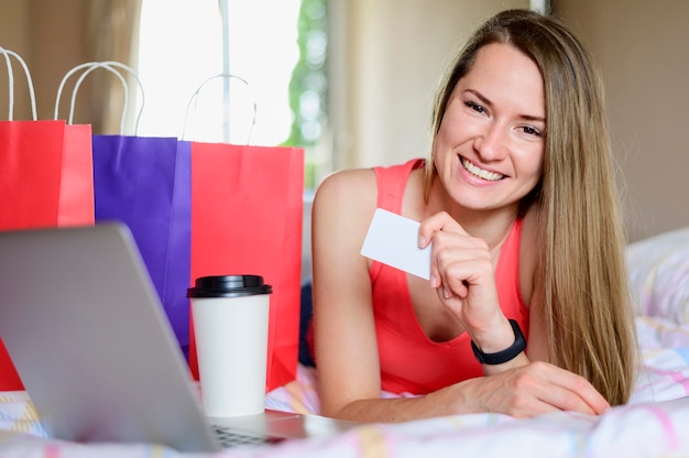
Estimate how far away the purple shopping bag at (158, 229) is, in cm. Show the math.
Edges: (187, 142), (186, 356)
True span ≈ 33.5 cm
Span in the image = √((187 - 186)² + (356 - 142)²) = 214 px
Focal length ≈ 800 px
Depth = focal length · true span / span in the image = 800 · 33.5 / 214 = 125.2 cm
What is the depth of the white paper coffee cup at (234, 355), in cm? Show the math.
Edges: (229, 275), (229, 417)
True span ≈ 15.5 cm
Span in the image = 417 - 275 = 142 px
Depth = focal length · true span / span in the image = 800 · 15.5 / 142 = 87.3 cm
